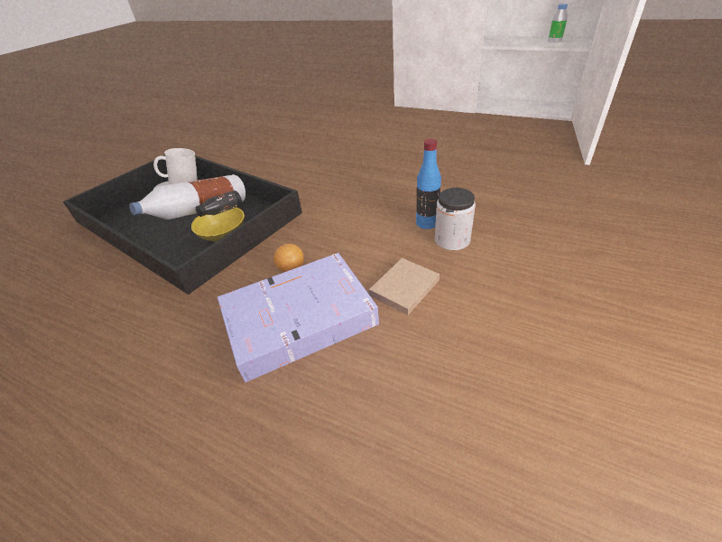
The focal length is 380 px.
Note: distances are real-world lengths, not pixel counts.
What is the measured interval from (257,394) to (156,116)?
175.5 centimetres

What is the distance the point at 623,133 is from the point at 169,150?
61.15 inches

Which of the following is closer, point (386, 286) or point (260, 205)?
point (386, 286)

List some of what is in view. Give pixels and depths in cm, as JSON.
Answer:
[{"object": "box", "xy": [404, 285], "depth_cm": 84.4}, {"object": "bottle", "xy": [428, 187], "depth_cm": 94.4}, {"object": "bowl", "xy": [217, 224], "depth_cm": 110.6}, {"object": "jar", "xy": [454, 219], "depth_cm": 88.4}]

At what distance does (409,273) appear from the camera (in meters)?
0.873

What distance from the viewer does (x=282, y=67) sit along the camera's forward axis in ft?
7.906

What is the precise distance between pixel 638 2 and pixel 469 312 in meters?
0.876

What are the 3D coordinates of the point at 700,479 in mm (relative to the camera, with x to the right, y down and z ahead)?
(480, 294, 540)

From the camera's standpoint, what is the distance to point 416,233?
1.017 meters

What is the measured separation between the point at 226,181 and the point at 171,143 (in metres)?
0.710

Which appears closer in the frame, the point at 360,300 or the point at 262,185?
the point at 360,300

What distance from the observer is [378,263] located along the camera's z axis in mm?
940

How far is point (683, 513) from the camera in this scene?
1.678 ft

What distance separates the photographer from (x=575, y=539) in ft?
1.640

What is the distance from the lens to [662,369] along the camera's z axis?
67.0 centimetres

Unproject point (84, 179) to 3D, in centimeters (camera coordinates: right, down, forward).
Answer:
(-103.3, -34.2, 142.7)

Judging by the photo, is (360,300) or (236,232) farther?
(236,232)

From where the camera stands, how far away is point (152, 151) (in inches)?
61.94
